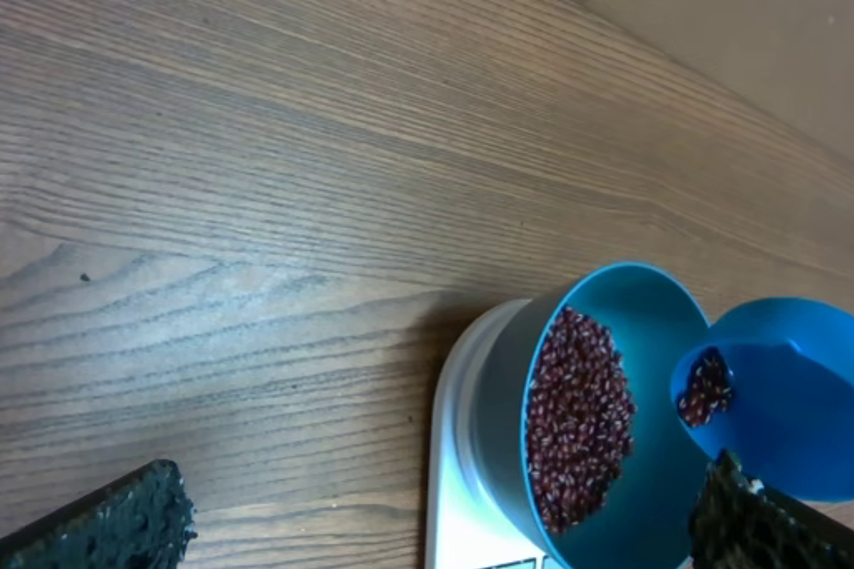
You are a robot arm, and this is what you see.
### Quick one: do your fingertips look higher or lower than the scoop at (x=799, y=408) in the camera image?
Lower

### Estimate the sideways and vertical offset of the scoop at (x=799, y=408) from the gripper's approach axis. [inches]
5.7 inches right; 2.6 inches down

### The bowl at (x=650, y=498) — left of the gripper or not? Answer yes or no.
No

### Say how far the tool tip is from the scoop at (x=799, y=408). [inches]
Roughly 7.6 inches

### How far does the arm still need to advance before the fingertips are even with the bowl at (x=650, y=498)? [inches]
Roughly 6.9 inches

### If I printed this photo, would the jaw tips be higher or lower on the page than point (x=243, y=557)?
Higher

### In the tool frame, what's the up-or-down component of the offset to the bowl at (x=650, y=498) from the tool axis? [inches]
7.2 inches down

